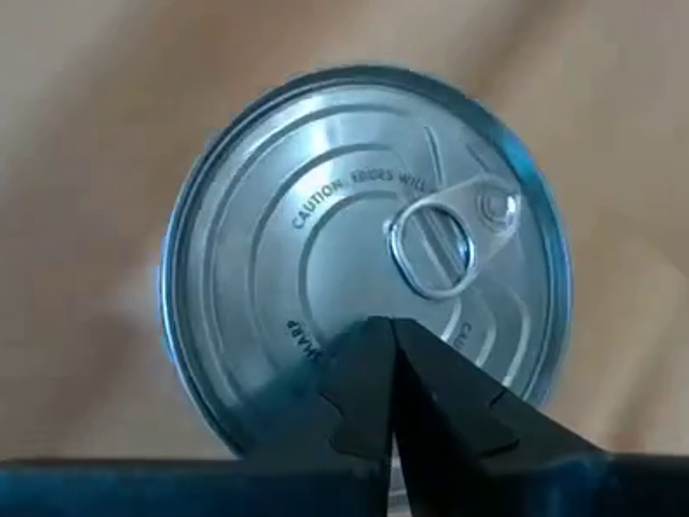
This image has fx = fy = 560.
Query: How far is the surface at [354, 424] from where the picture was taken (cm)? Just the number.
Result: 6.5
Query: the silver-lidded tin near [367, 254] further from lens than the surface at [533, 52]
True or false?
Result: false
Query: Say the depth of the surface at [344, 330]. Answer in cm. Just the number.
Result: 11.3
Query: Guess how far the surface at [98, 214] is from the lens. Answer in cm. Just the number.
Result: 11.5
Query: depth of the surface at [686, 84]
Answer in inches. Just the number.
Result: 6.8
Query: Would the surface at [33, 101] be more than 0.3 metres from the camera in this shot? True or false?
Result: false
